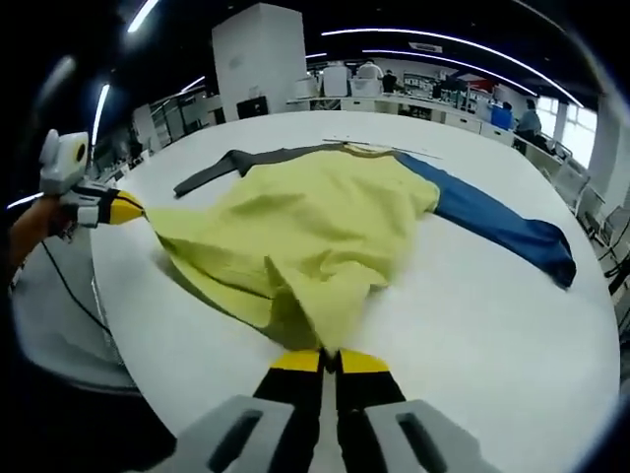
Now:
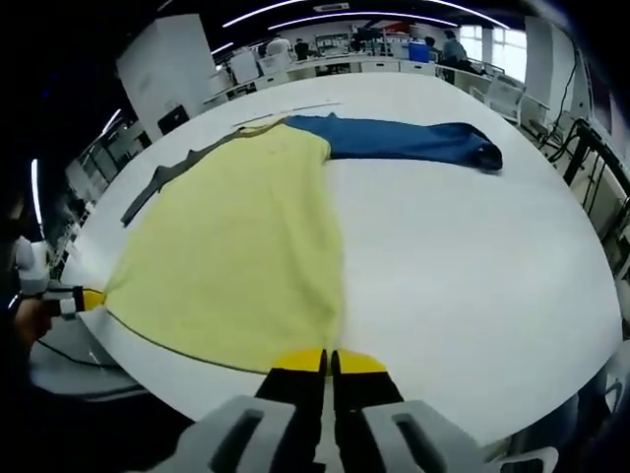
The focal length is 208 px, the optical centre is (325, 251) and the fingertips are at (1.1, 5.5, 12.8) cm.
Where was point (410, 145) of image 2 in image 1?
[505, 230]
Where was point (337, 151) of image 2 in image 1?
[440, 207]
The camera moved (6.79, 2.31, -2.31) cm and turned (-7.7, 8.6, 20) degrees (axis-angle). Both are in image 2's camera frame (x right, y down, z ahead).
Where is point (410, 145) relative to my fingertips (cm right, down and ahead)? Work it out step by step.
In image 1: (505, 230)
Lens distortion: too large to triangulate
Estimated depth: about 23.3 cm
Right of the camera: about 11.3 cm
Down from the camera: about -14.1 cm
Offset = (right, down, depth) - fingertips = (11.3, -14.1, 23.3) - (1.1, 5.5, 12.8) = (10.2, -19.6, 10.5) cm
If I closed now, would that point be between the fingertips? no
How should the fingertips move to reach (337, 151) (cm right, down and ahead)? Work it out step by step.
In image 1: (440, 207)
Lens distortion: too large to triangulate
Estimated depth: about 24.4 cm
Right of the camera: about 1.6 cm
Down from the camera: about -12.8 cm
Offset = (right, down, depth) - fingertips = (1.6, -12.8, 24.4) - (1.1, 5.5, 12.8) = (0.5, -18.3, 11.6) cm
If I closed now, would that point be between the fingertips? no
